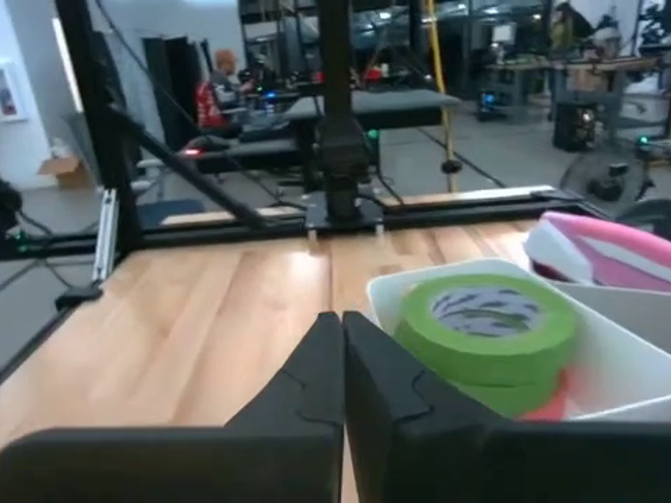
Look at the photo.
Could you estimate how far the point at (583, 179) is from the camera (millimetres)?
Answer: Roughly 2624 mm
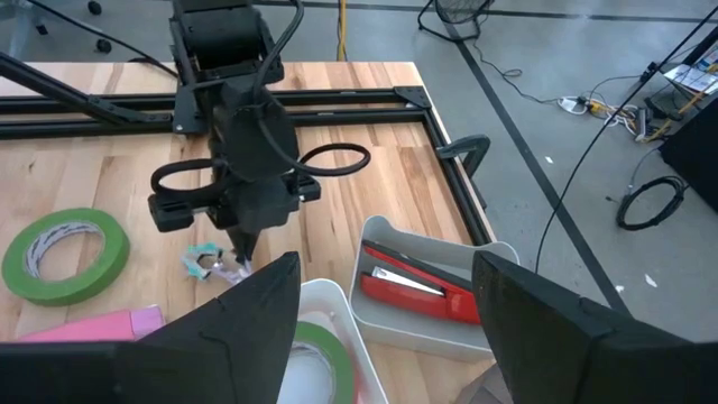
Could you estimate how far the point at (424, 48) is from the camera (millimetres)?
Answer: Roughly 2409 mm
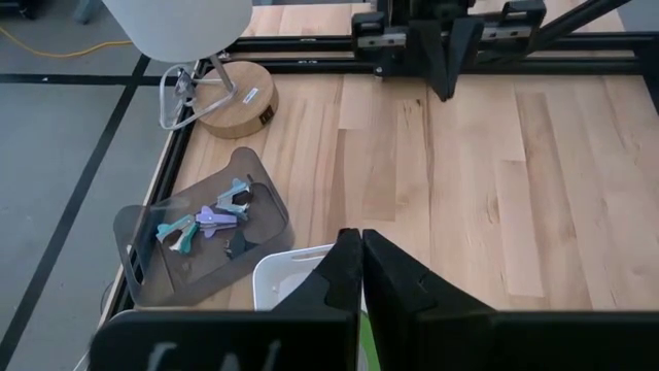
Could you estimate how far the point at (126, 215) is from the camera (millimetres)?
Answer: Roughly 417 mm
